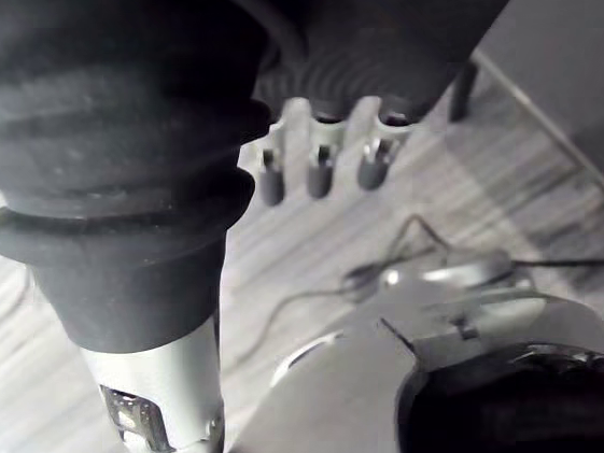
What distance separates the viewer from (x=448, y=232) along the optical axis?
48.1 centimetres

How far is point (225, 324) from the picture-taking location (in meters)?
0.595

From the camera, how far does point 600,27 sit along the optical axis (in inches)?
12.03

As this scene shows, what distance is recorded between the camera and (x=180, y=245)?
0.057m

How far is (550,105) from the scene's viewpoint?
470mm

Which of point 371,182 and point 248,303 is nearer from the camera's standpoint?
point 371,182

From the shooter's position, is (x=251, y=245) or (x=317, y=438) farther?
(x=251, y=245)

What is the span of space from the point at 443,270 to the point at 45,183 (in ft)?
0.711

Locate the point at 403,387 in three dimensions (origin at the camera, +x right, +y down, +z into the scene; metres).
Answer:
(0.027, 0.043, 0.086)

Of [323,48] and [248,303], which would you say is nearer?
[323,48]

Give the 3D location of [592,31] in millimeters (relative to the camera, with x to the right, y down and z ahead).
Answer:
(292, -196, 321)

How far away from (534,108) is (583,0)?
0.193 metres

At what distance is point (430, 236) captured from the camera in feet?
1.598

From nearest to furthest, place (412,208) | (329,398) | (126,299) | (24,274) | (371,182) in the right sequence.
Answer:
(126,299) → (329,398) → (371,182) → (412,208) → (24,274)

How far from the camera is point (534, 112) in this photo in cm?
47.6

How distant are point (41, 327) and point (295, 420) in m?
0.906

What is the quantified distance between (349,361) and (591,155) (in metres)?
0.538

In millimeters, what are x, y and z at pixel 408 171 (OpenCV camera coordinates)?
(169, -86, 513)

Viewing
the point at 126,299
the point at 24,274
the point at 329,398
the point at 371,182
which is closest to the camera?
the point at 126,299

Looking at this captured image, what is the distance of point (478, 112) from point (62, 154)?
22.46 inches

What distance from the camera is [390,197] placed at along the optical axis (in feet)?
1.687

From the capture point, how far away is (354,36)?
0.224ft

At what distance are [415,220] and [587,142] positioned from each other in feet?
0.827
